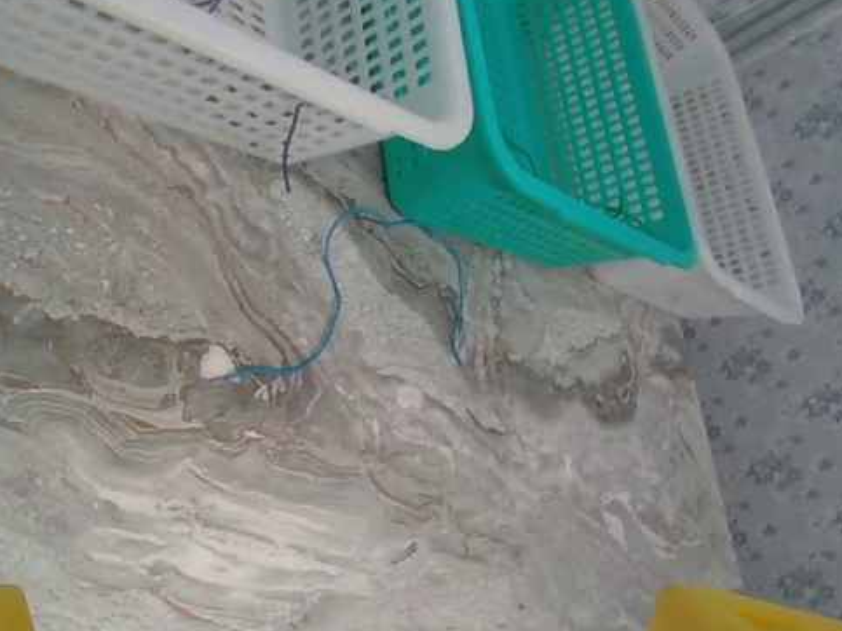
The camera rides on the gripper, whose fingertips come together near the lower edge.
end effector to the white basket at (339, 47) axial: 35.9 centimetres
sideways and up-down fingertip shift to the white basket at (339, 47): right by 0.0 centimetres; up by 6.9 centimetres
